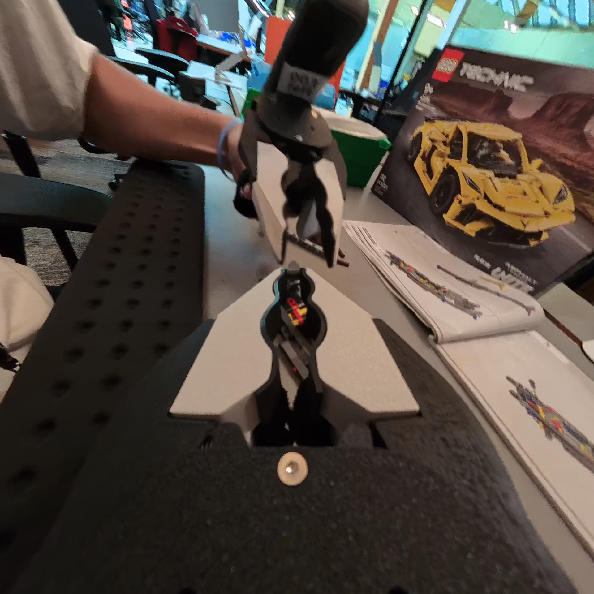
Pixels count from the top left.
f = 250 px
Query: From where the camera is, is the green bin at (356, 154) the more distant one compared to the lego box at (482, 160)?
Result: yes
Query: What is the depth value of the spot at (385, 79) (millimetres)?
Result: 4281 millimetres
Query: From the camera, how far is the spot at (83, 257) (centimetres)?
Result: 21.1 centimetres
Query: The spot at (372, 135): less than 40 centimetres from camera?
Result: no
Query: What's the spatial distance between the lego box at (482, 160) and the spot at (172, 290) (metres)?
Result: 0.492 metres
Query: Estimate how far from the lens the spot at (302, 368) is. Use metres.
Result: 0.204 metres
